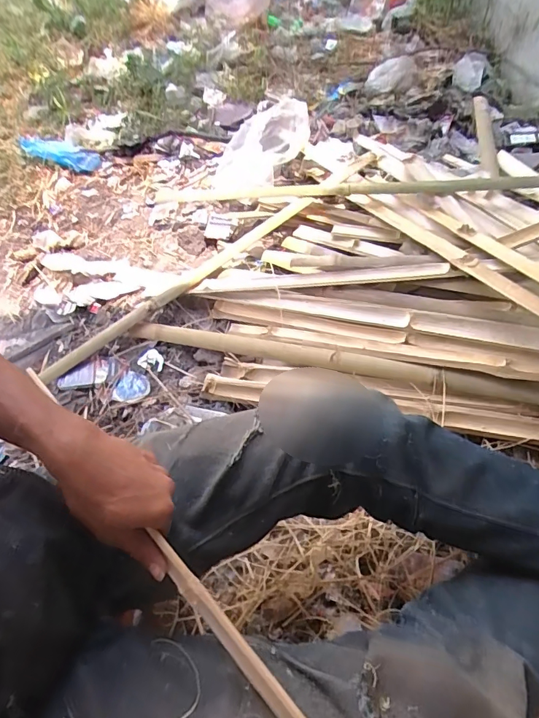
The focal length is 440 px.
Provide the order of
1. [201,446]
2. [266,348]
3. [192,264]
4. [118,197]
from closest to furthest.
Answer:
[201,446] → [266,348] → [192,264] → [118,197]

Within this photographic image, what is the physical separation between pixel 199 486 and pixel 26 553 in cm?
16.7

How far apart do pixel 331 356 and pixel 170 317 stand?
14.21 inches

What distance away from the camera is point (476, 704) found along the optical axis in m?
0.35

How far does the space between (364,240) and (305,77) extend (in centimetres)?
70.2

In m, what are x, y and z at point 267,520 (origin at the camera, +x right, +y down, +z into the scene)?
(-0.002, 0.174, 0.478)

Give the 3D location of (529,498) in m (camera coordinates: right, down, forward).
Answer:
(0.294, 0.158, 0.502)

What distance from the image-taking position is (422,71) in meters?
1.36

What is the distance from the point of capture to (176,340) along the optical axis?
0.89m

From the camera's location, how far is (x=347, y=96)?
52.89 inches

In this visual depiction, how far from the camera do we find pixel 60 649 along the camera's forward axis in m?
0.35

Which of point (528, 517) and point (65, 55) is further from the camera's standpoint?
point (65, 55)

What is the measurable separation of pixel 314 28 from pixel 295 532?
159.2 centimetres

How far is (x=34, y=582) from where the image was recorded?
35.2 cm

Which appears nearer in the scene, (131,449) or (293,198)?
(131,449)

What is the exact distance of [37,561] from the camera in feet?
1.19

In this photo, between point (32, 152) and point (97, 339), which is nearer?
point (97, 339)

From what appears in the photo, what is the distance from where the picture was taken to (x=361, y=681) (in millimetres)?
358

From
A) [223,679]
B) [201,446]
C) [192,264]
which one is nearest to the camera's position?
[223,679]

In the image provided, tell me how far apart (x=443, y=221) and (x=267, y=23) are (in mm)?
1104

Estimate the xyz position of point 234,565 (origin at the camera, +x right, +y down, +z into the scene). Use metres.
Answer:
(-0.054, 0.314, 0.674)

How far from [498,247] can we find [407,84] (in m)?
0.78

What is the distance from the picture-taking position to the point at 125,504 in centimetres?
38.1
